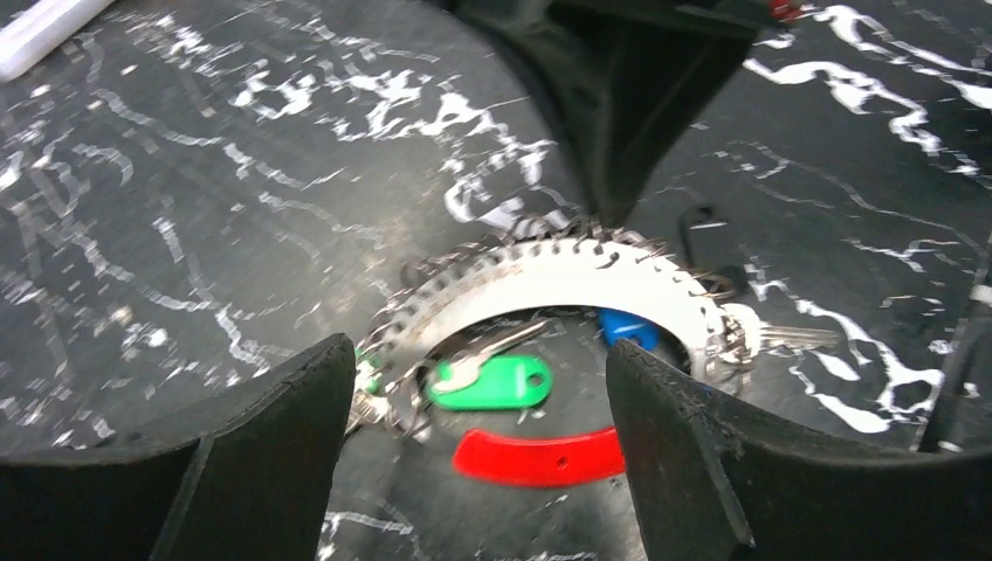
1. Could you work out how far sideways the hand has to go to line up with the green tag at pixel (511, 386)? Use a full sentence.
The arm's lateral step to align the jaws with the green tag at pixel (511, 386) is 0.012 metres to the right.
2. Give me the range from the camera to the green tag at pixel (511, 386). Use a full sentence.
Looking through the camera, the green tag at pixel (511, 386) is about 0.199 metres away.
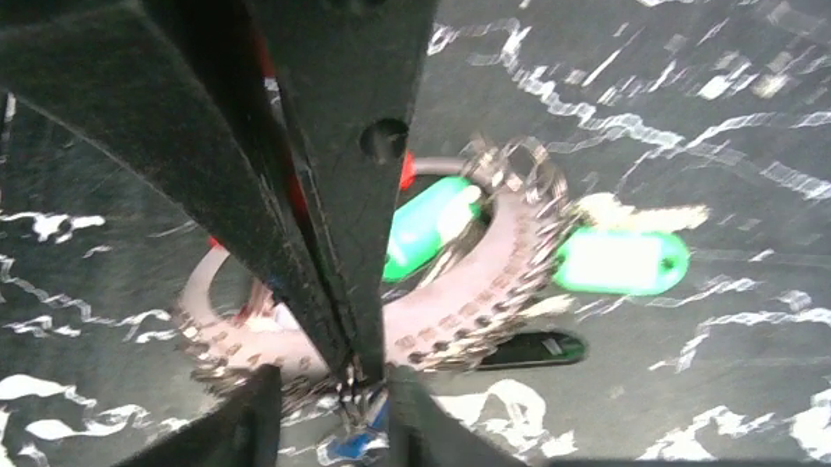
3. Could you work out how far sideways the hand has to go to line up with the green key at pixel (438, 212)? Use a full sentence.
The arm's lateral step to align the jaws with the green key at pixel (438, 212) is 0.036 metres to the right.
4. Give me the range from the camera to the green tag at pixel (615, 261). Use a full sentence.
Looking through the camera, the green tag at pixel (615, 261) is about 0.224 metres away.
